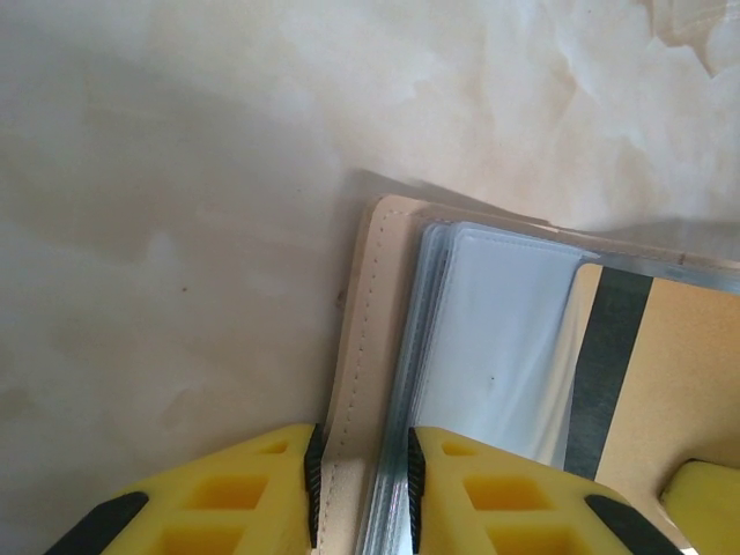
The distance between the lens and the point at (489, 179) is 105 mm.
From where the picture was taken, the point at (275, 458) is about 74 mm away.
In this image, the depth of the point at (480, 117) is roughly 100 mm.
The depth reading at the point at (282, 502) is 61 mm.
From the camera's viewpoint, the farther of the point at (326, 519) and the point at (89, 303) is the point at (326, 519).
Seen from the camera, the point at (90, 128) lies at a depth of 66 mm.
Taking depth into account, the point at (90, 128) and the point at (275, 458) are 58 mm apart.
